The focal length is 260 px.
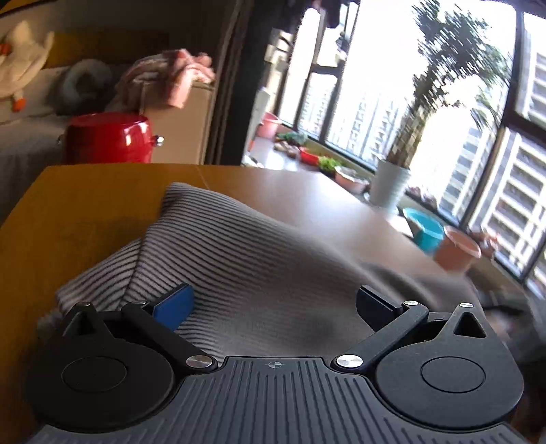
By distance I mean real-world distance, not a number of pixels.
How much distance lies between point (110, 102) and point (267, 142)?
2618 millimetres

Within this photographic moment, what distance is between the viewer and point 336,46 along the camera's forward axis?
2.52 metres

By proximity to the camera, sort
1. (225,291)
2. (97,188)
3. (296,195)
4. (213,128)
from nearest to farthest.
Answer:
(225,291) < (97,188) < (296,195) < (213,128)

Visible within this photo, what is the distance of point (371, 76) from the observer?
2.27m

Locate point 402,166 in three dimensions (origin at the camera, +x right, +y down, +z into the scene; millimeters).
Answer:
(992, -455, 1752)

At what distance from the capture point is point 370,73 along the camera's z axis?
7.429ft

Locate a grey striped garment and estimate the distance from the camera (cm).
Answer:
(259, 260), 15.8 cm

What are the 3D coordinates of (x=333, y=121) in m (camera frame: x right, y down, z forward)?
(0.731, -1.278, 2.898)

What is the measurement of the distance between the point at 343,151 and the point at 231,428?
9.600 feet

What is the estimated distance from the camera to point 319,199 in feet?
1.32

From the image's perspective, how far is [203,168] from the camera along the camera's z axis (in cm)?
40.1

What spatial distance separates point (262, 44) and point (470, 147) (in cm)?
164.4

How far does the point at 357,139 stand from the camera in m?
2.62

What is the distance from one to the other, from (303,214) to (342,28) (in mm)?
3139

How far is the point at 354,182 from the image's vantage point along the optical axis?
216.1cm

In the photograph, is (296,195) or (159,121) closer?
(296,195)

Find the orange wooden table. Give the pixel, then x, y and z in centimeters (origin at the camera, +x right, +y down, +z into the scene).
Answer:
[78, 205], at (-21.9, -2.3, 22.6)

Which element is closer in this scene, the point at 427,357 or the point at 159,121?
the point at 427,357

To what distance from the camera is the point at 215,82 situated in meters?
0.91

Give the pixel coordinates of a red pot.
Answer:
(109, 140)
